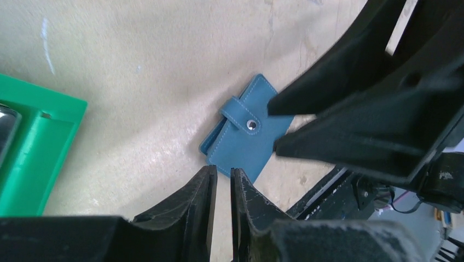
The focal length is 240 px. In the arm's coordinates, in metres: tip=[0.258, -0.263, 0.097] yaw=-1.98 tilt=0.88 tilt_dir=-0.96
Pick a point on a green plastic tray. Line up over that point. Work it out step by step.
Green plastic tray: pixel (50, 110)
Where the gripper would land: (177, 148)
Offset right in the picture ≈ -0.087 m
Offset up in the picture ≈ 0.038 m
Picture right, in the arm's axes = (cos(yaw), sin(yaw)) = (cos(-1.98), sin(-1.98)) = (-0.398, -0.917)
Picture up, in the arm's axes = (-sin(yaw), cos(yaw)) = (0.917, -0.398)
Move = offset right * picture right + offset up * picture up = -0.087 * (-0.398, -0.917) + 0.038 * (0.917, -0.398) = (0.069, 0.065) m
Target = tip + move = (0.258, -0.263) + (0.069, 0.065) = (0.327, -0.198) m
Distance to move = sqrt(0.069^2 + 0.065^2) = 0.095 m
Already lined up (within 0.02 m)? 0.095 >= 0.02, so no
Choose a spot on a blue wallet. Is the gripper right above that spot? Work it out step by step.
Blue wallet: pixel (236, 147)
Where the gripper would land: (177, 148)
Offset right in the picture ≈ 0.052 m
Offset up in the picture ≈ 0.000 m
Picture right, in the arm's axes = (cos(yaw), sin(yaw)) = (cos(-1.98), sin(-1.98)) = (-0.398, -0.917)
Picture up, in the arm's axes = (-sin(yaw), cos(yaw)) = (0.917, -0.398)
Move = offset right * picture right + offset up * picture up = 0.052 * (-0.398, -0.917) + 0.000 * (0.917, -0.398) = (-0.021, -0.048) m
Target = tip + move = (0.258, -0.263) + (-0.021, -0.048) = (0.237, -0.311) m
Distance to move = sqrt((-0.021)^2 + (-0.048)^2) = 0.052 m
Lined up (within 0.02 m)? 0.052 >= 0.02, so no
